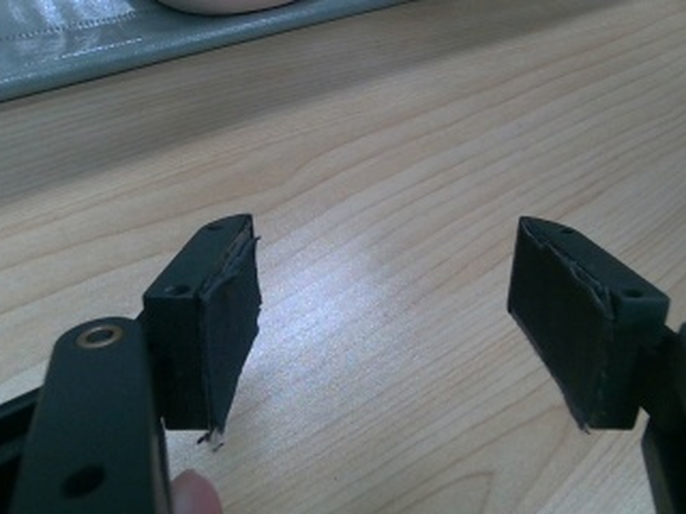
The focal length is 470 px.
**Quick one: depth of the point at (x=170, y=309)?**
0.074 m.

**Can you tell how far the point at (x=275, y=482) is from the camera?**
0.129 m.

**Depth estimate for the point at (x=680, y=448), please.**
0.067 m.

